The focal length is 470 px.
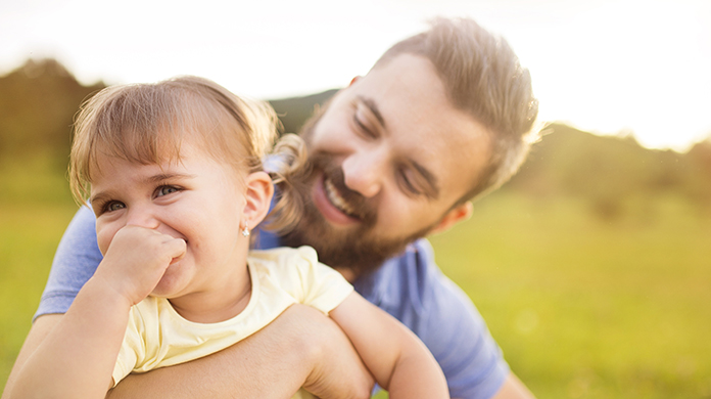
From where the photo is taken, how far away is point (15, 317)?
4.32 meters

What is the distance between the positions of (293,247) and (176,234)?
86 cm

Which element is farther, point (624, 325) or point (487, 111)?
point (624, 325)

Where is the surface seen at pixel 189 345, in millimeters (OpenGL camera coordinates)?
(-483, -423, -1360)

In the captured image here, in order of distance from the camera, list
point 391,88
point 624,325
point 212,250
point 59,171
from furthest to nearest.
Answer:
1. point 59,171
2. point 624,325
3. point 391,88
4. point 212,250

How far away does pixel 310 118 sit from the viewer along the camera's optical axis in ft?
8.73

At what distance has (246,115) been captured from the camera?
1674 mm

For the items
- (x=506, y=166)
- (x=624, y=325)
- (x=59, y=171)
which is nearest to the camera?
(x=506, y=166)

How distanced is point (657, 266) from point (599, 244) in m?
1.23

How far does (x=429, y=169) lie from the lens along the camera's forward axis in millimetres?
2074

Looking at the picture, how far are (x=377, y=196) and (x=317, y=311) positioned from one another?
2.22 ft

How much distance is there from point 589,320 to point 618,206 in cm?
561

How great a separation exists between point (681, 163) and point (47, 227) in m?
9.78

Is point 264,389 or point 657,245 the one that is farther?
point 657,245

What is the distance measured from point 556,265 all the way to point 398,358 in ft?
29.3

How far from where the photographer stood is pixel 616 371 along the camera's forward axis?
459cm

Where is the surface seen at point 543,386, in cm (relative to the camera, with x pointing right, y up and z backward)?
(166, -164, -412)

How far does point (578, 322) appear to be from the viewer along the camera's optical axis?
6.02 meters

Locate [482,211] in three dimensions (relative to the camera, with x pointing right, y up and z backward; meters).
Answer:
(3.00, -0.28, -11.05)

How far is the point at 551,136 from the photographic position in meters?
2.63

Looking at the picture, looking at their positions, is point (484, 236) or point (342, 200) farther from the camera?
point (484, 236)

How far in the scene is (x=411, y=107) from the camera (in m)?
2.01

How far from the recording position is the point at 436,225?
251cm
